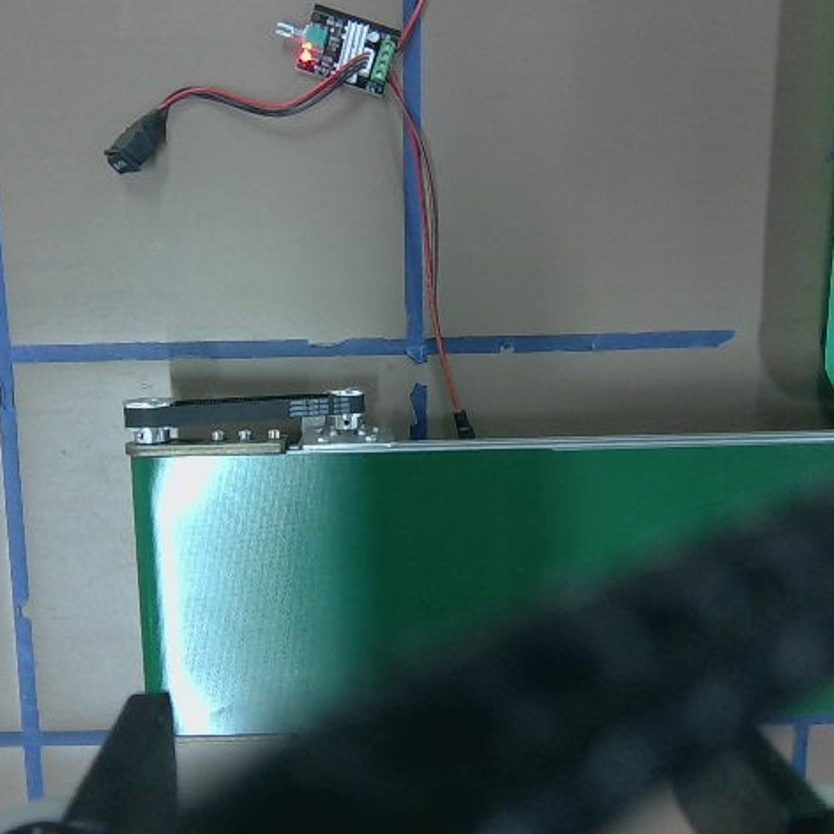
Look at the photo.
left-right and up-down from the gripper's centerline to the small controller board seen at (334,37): 2.5 centimetres left and 22.8 centimetres up
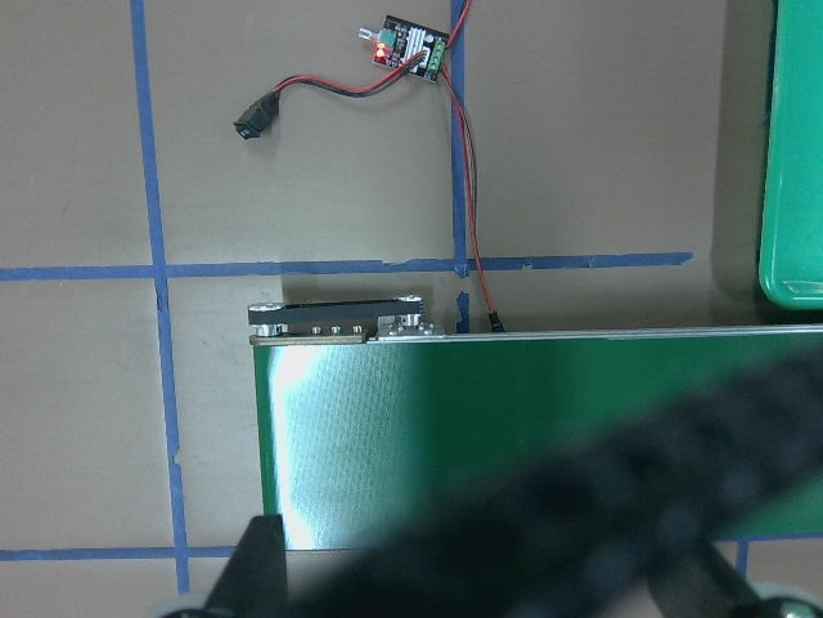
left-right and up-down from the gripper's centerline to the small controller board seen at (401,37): 2.5 centimetres left and 22.8 centimetres up
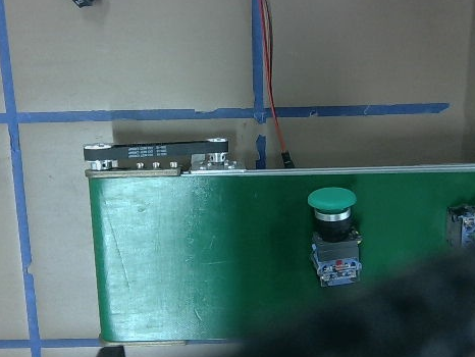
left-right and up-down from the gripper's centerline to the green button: 6.7 centimetres right and 1.7 centimetres up
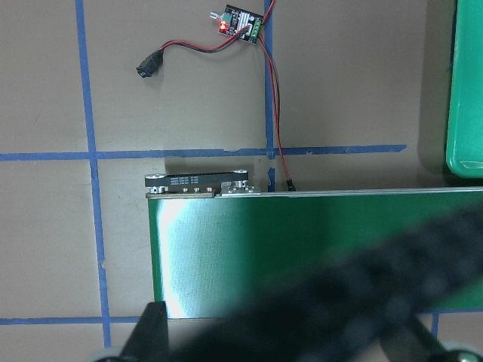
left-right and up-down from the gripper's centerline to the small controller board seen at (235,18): 2.5 centimetres left and 23.2 centimetres up
